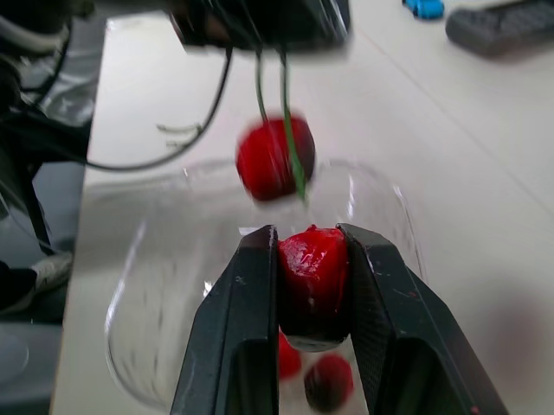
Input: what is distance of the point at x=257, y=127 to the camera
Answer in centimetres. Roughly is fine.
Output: 11cm
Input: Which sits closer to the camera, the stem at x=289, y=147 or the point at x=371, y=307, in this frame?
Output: the point at x=371, y=307
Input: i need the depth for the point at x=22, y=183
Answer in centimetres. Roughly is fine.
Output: 96cm
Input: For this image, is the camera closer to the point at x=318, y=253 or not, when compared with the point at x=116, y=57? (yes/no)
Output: yes
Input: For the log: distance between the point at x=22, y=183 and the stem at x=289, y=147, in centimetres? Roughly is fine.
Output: 112cm
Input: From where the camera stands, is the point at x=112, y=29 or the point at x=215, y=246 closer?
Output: the point at x=215, y=246
